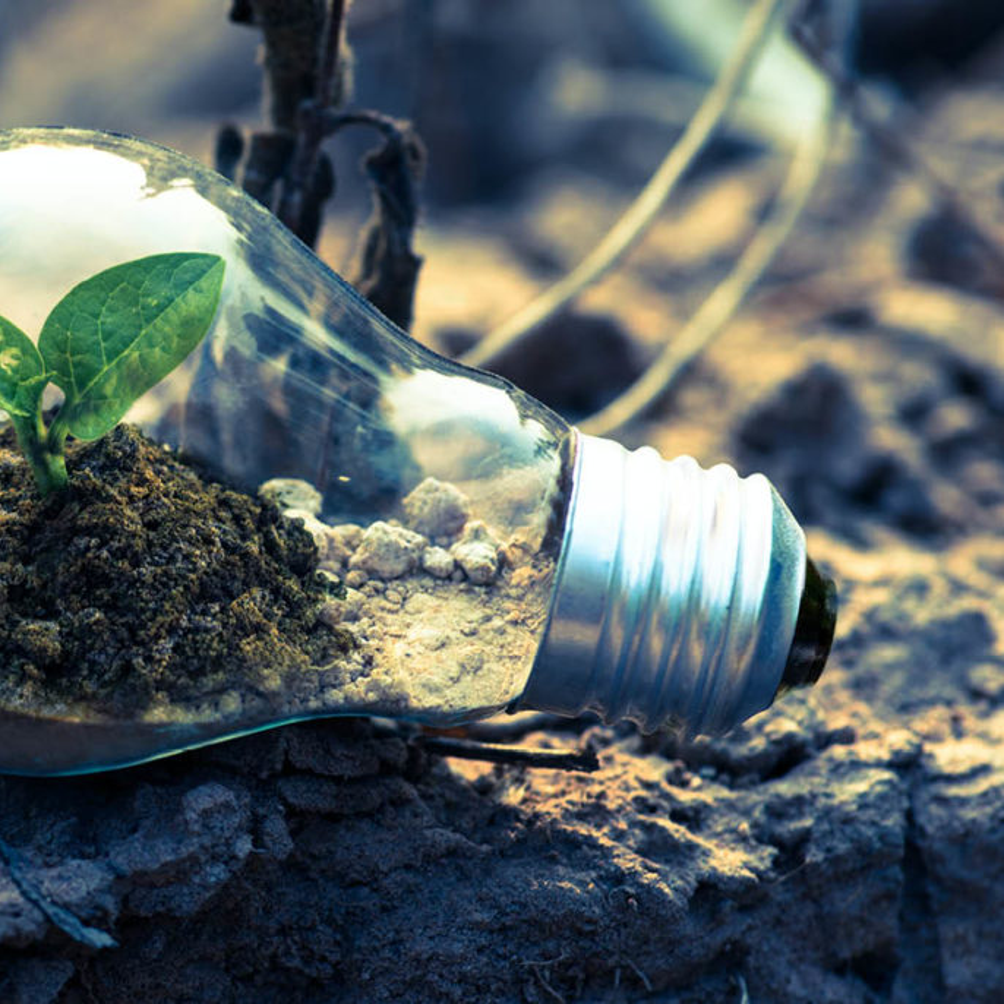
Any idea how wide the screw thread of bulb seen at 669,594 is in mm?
~26 millimeters
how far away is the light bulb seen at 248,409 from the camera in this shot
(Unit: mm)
~205 millimeters
